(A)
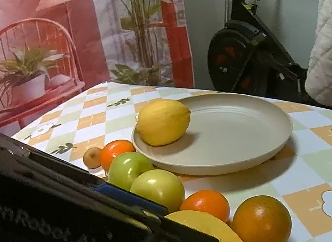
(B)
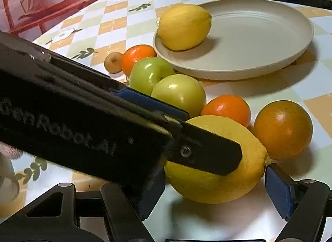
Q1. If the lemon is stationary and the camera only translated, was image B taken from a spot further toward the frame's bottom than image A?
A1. yes

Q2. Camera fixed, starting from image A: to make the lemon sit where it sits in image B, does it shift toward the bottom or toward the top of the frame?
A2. toward the top

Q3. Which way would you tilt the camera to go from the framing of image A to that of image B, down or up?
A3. down

